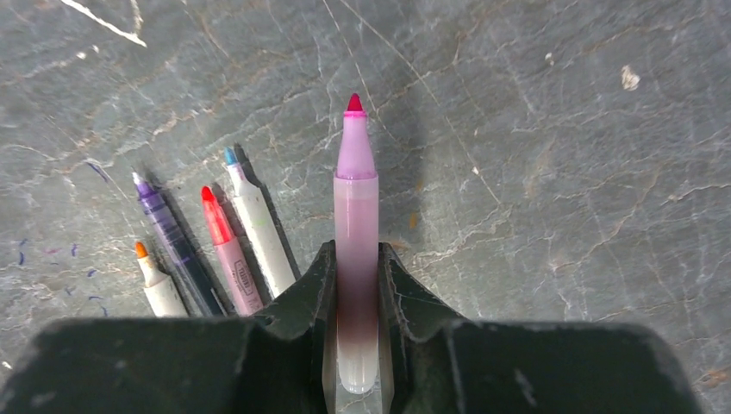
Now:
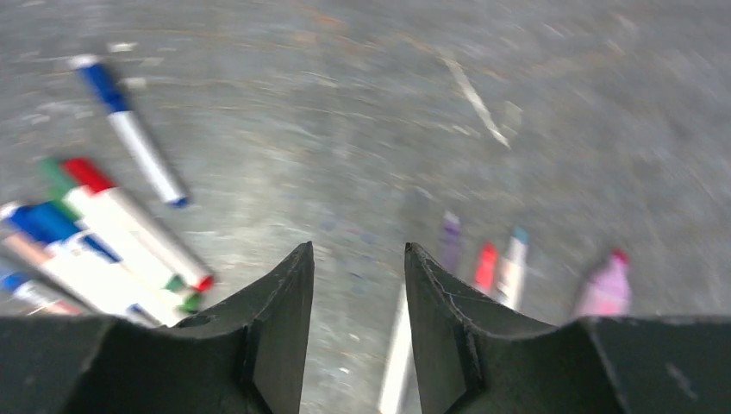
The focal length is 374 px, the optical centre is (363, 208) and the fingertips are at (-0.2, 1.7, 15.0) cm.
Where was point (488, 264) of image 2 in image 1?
[216, 213]
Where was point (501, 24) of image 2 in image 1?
out of view
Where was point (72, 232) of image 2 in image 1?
out of view
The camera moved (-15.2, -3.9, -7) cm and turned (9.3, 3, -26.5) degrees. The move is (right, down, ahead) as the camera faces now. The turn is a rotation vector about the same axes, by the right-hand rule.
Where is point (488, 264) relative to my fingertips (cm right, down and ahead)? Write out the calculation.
In image 1: (216, 213)
Lens distortion: small
Corrected for the turn = (216, 213) rotated by (-9.3, -3, 26.5) degrees = (193, 200)
Disparity in x = 193 - 488 = -295 px
Pixels from centre = 193 - 363 = -170 px
Depth = (focal length · move right - pixels from centre · move ahead) / disparity = (374 · (-15.2) - (-170) · (-7)) / (-295) = (-5684.8 - 1190) / (-295) = -6874.8 / (-295) = 23.3 cm
Right of the camera = (x - centre x) · depth / focal length = (488 - 363) · 23.3 / 374 = 7.8 cm
Down from the camera = (y - centre y) · depth / focal length = (264 - 208) · 23.3 / 374 = 3.5 cm
Offset = (right, down, depth) - fingertips = (7.8, 3.5, 23.3) - (-0.2, 1.7, 15.0) = (8.0, 1.8, 8.3) cm
Would the fingertips close on that exact spot? no
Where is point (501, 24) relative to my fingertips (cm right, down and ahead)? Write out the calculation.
In image 1: out of view, so can't triangulate
Estimated depth ≈ 22.7 cm
Right of the camera = (x - centre x) · depth / focal length = (501 - 363) · 22.7 / 374 = 8.4 cm
Down from the camera = (y - centre y) · depth / focal length = (24 - 208) · 22.7 / 374 = -11.2 cm
Offset = (right, down, depth) - fingertips = (8.4, -11.2, 22.7) - (-0.2, 1.7, 15.0) = (8.6, -12.9, 7.7) cm
Would the fingertips close on that exact spot? no
